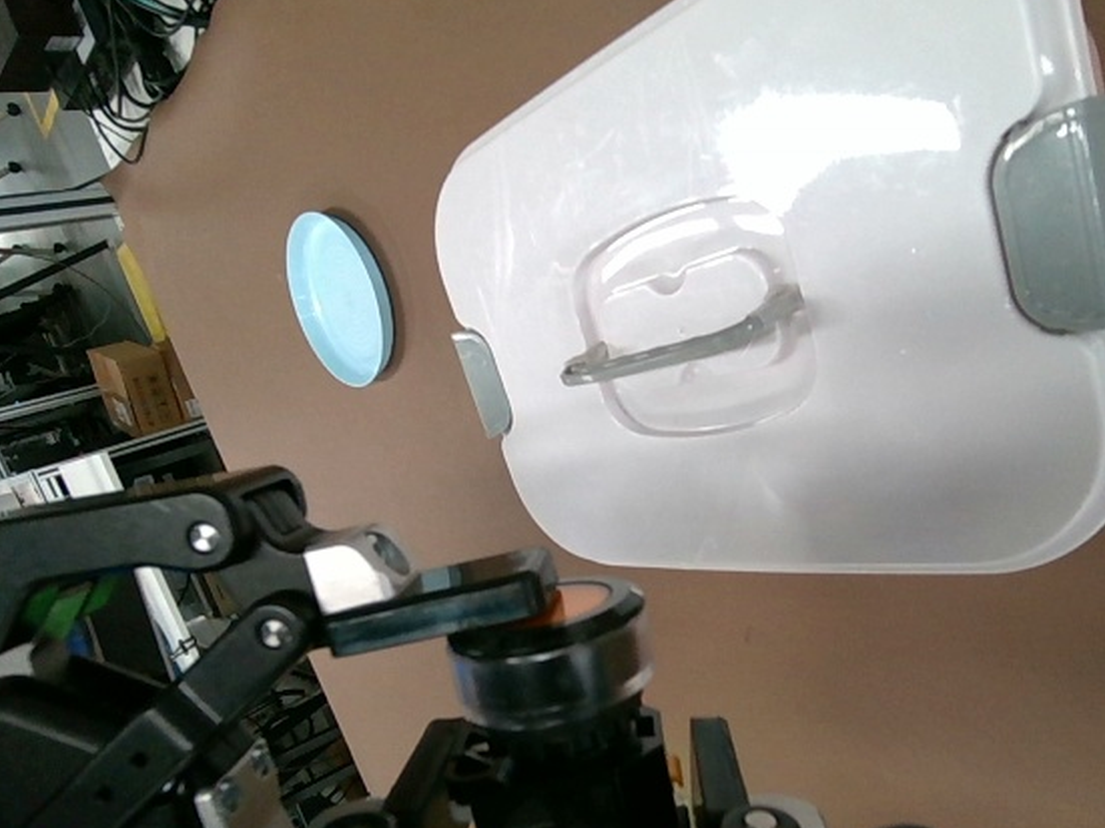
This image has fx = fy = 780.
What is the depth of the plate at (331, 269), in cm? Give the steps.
Real size: about 18.0 cm
Edges: (319, 213), (362, 386)
Size in pixels = sqrt((362 - 319)^2 + (386 - 213)^2) = 178 px
Depth = focal length * real size / size in pixels = 780 * 18.0 / 178 = 78.9 cm
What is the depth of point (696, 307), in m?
0.331
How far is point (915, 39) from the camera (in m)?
0.236
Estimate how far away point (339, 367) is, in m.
0.852
